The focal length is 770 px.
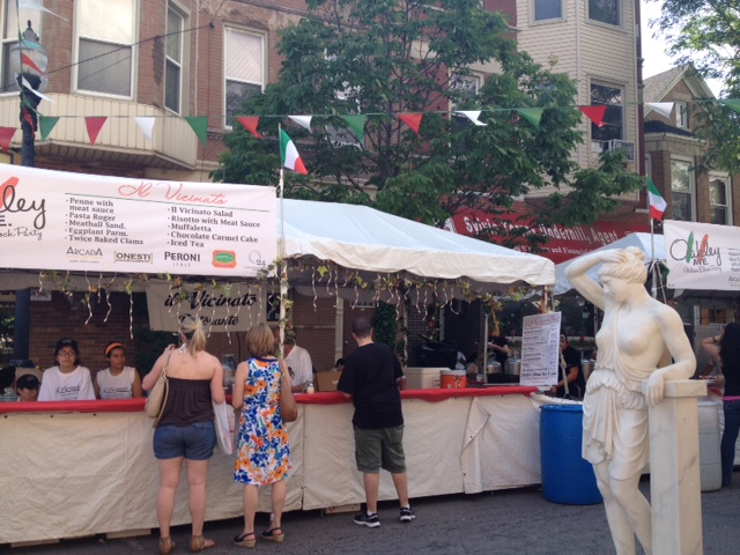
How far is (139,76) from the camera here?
1318 centimetres

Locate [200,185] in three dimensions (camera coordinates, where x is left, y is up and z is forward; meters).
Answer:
(1.49, 0.81, 6.80)

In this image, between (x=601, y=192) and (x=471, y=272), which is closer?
(x=471, y=272)

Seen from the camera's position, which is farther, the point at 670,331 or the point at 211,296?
the point at 211,296

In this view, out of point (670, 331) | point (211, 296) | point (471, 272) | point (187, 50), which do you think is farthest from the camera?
point (187, 50)

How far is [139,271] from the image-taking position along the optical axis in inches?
253

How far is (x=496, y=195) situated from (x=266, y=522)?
7.94 meters

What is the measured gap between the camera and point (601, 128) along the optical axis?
19391 millimetres

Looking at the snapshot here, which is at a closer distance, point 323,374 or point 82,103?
point 323,374

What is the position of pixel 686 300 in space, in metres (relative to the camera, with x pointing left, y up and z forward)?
(-5.20, -0.37, 12.70)

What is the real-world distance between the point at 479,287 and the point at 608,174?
538cm

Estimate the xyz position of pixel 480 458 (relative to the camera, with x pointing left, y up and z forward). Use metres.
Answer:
(-1.15, -1.89, 8.05)

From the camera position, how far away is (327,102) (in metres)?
12.1

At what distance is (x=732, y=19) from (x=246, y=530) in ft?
48.5

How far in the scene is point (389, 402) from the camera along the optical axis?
22.6ft

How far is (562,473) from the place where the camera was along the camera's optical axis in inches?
303

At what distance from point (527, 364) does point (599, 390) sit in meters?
3.49

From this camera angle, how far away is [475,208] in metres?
14.0

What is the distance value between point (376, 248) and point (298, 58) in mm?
5935

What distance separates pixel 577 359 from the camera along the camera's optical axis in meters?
10.8

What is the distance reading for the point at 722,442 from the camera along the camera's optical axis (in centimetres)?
895

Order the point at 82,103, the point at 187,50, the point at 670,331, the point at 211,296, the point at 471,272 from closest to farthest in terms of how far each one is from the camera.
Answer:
the point at 670,331, the point at 471,272, the point at 211,296, the point at 82,103, the point at 187,50

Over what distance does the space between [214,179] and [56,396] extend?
6.46 metres
